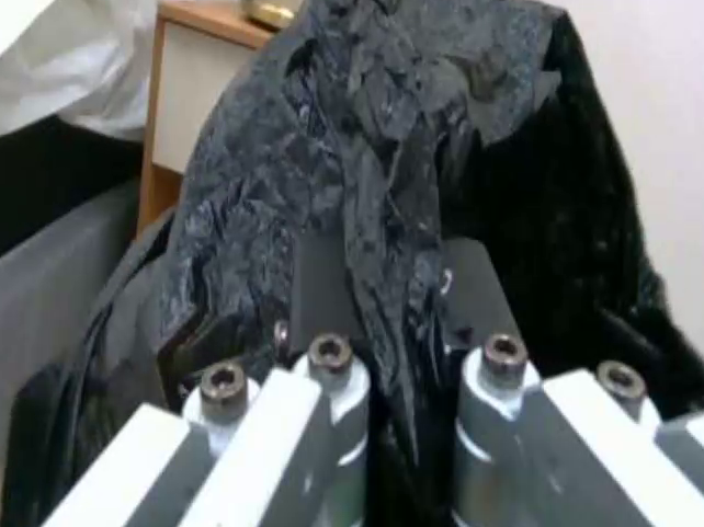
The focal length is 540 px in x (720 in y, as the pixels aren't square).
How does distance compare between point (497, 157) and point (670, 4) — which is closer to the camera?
point (497, 157)

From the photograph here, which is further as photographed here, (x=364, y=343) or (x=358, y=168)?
(x=358, y=168)

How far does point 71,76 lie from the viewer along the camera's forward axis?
1.702ft

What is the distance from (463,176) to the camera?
13.8cm

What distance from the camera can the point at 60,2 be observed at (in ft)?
1.592

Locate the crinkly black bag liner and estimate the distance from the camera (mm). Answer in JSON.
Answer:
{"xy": [377, 123], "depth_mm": 124}

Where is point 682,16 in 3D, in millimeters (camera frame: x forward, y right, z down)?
(873, 538, -302)

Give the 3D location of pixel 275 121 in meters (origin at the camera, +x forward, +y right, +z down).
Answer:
(0.133, -0.019, -0.027)

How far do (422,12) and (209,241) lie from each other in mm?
78

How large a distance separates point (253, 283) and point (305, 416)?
0.046 metres

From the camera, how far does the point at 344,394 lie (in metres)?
0.089

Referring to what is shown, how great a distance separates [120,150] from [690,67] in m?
0.919

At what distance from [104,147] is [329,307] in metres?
0.734

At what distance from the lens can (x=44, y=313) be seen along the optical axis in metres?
0.659

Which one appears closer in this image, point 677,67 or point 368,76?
point 368,76

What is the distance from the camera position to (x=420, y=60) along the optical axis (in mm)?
135

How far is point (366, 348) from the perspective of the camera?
0.322ft

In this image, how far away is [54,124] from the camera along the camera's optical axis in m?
0.623
